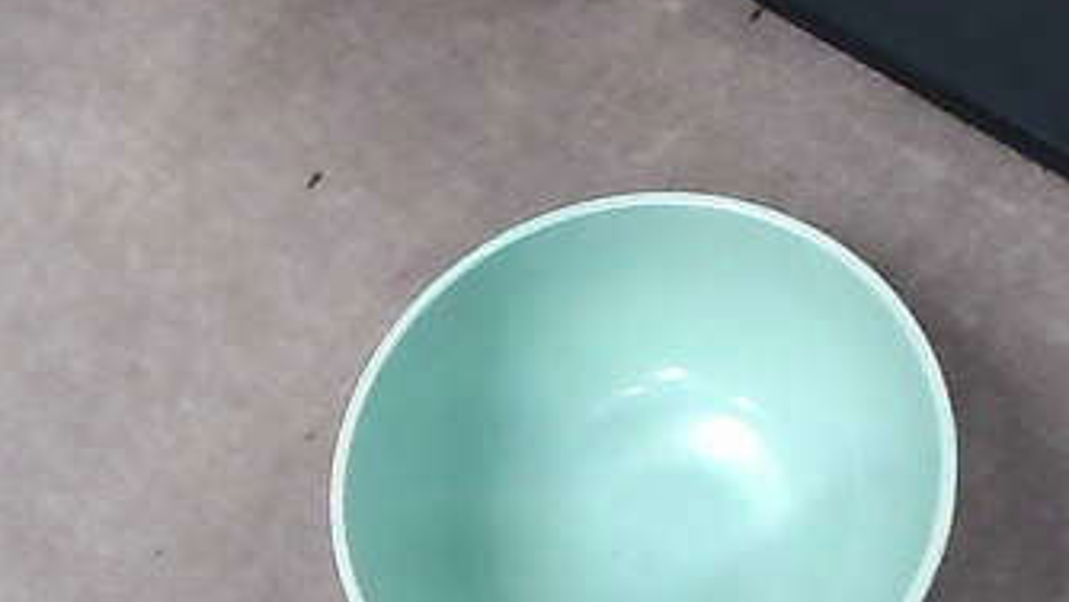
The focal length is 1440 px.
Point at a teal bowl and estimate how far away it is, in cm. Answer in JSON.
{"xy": [644, 475], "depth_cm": 33.6}
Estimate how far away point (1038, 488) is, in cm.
30.5
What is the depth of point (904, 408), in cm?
27.6
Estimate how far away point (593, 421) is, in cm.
33.8
